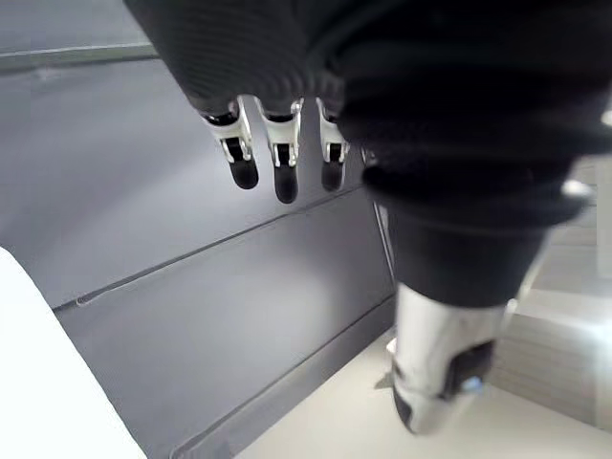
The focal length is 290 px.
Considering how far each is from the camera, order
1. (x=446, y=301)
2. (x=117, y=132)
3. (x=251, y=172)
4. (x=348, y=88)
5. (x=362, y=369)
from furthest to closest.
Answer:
(x=362, y=369)
(x=117, y=132)
(x=251, y=172)
(x=446, y=301)
(x=348, y=88)

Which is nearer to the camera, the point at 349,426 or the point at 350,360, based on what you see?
the point at 349,426

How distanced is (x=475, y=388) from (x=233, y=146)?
0.150 meters

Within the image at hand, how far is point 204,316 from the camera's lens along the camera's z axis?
4.093 feet

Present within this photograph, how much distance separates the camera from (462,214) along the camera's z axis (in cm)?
6.5

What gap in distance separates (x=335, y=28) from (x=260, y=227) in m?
1.328

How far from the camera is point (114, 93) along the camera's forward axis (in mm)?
1050

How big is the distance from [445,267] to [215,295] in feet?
4.282

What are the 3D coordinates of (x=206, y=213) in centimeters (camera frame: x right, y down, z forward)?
(-46.7, -10.6, 122.5)

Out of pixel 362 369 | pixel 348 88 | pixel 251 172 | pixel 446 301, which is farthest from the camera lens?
pixel 362 369

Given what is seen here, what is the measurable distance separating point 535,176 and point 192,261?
1.285 meters

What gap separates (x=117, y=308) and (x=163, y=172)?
54.9cm

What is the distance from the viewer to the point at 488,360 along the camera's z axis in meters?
0.099

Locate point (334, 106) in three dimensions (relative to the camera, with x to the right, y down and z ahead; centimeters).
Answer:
(0.4, -3.2, 6.9)

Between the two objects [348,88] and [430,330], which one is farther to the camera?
[430,330]

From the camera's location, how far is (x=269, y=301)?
1.397m

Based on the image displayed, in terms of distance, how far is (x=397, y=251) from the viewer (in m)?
0.090

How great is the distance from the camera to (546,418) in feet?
3.590

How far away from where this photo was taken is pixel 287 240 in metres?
1.428

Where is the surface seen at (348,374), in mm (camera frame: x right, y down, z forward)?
(181, 752, 1596)

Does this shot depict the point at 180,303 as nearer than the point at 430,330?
No

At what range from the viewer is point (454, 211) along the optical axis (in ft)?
0.214

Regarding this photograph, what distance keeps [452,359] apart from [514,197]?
6.0 cm
